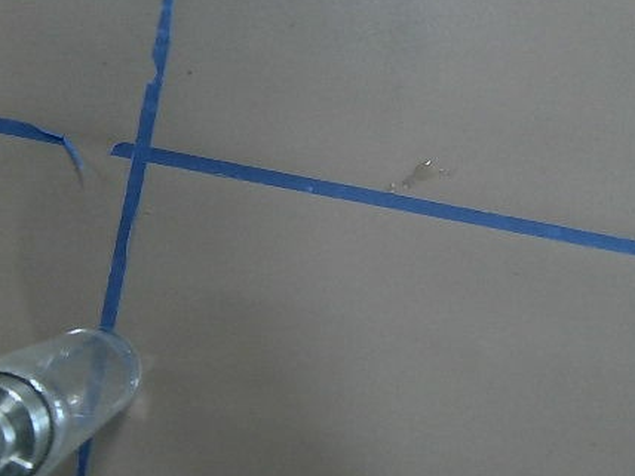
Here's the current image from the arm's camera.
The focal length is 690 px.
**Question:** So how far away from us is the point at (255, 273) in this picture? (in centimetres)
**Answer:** About 45.7 cm.

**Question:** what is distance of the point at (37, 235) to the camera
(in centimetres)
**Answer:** Its depth is about 45.3 cm.

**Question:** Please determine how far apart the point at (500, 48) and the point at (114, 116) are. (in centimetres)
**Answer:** approx 25.9 cm

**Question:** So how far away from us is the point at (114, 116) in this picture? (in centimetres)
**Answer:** The point at (114, 116) sits about 45.4 cm away.

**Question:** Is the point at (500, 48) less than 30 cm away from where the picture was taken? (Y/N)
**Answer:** N

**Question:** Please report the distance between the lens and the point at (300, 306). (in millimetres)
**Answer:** Roughly 458 mm.

